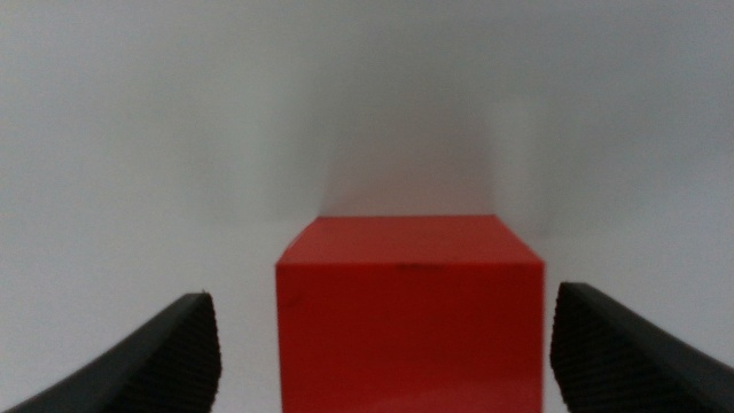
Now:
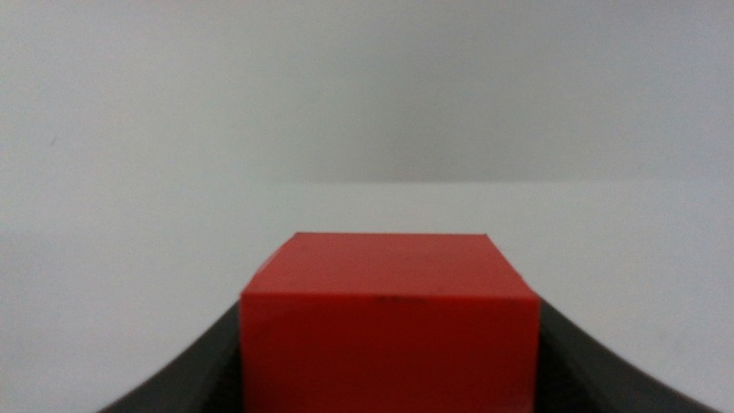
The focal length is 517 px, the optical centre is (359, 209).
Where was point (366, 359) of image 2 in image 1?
moved
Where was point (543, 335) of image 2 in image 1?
on the gripper
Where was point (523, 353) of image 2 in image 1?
on the gripper
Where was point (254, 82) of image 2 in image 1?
out of view
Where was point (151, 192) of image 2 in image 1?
out of view
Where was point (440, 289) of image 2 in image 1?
on the gripper
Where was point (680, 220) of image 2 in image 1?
out of view
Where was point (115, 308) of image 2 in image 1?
out of view
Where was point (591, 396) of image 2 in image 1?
on the gripper
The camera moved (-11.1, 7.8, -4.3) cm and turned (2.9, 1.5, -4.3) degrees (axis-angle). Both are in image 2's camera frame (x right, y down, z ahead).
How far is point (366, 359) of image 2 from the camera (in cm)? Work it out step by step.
Match in image 1: it moved, so can't triangulate
Depth: about 9.5 cm
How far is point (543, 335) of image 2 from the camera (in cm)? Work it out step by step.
Match in image 1: it moves with the camera, so can't triangulate
Depth: about 10.2 cm
